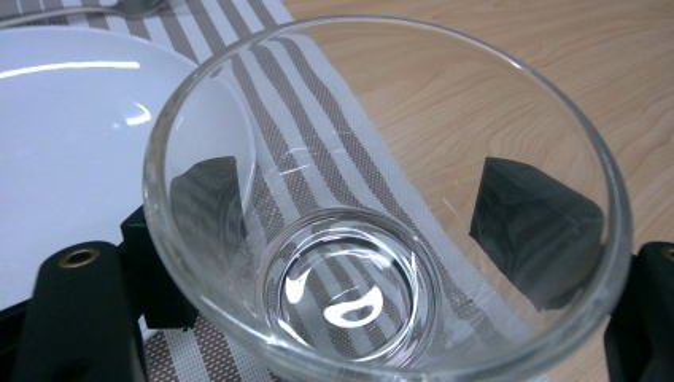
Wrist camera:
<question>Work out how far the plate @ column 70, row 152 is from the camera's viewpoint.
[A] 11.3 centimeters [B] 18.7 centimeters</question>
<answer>B</answer>
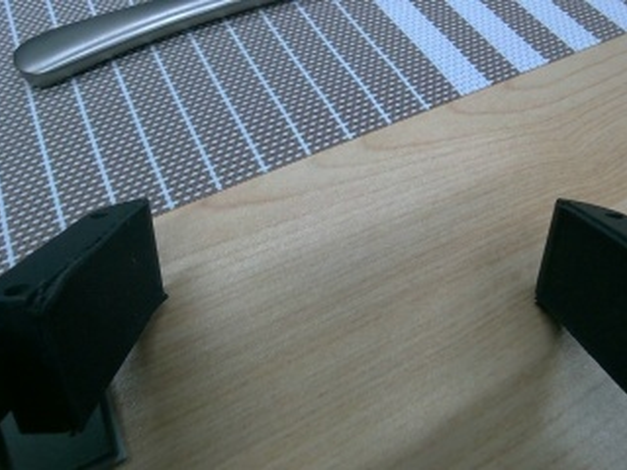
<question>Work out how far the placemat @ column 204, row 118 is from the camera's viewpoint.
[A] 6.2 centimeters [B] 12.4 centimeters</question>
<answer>B</answer>
